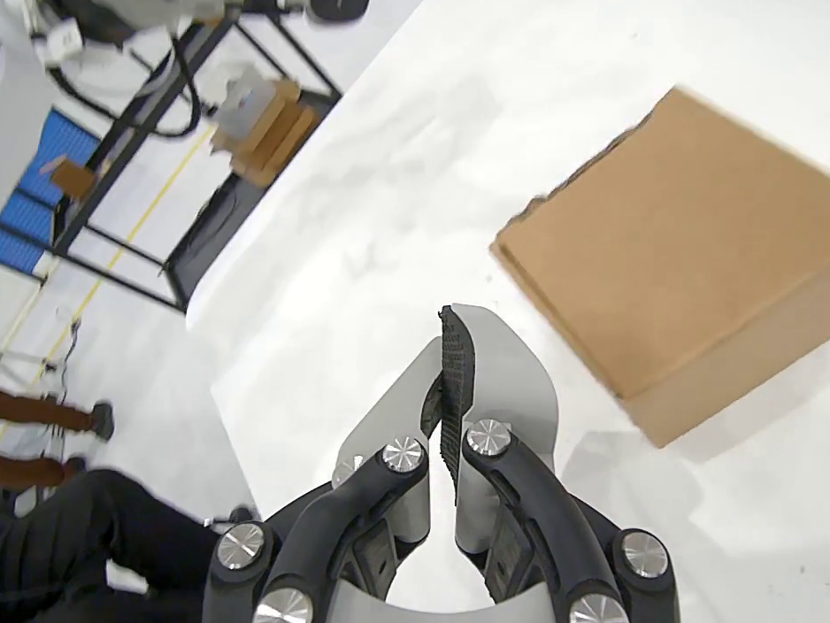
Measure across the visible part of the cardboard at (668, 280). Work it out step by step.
Actual size ≈ 8.0 cm
Opposite edges: (579, 356), (807, 163)
Apparent size = √((807 - 579)² + (356 - 163)²) = 299 px
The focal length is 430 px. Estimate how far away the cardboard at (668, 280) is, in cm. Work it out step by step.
Distance = focal length × actual size / apparent size = 430 × 8.0 / 299 = 11.5 cm
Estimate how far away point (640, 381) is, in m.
0.11
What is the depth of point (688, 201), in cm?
11.7
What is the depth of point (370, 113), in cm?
40.8
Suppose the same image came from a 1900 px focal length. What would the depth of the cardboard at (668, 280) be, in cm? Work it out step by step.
Distance = focal length × actual size / apparent size = 1900 × 8.0 / 299 = 50.8 cm
